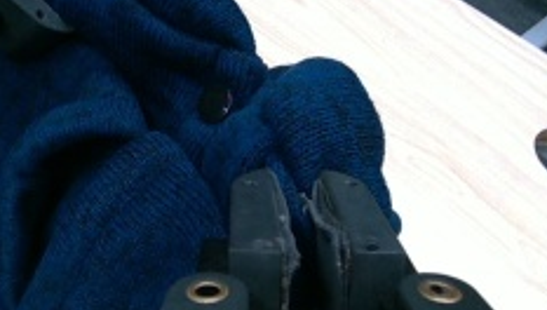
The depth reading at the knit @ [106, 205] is 0.118m.
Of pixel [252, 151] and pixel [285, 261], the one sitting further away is pixel [252, 151].
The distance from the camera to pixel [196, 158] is 0.138m.
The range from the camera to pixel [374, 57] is 0.362m.
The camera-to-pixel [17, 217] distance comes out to 0.145m.
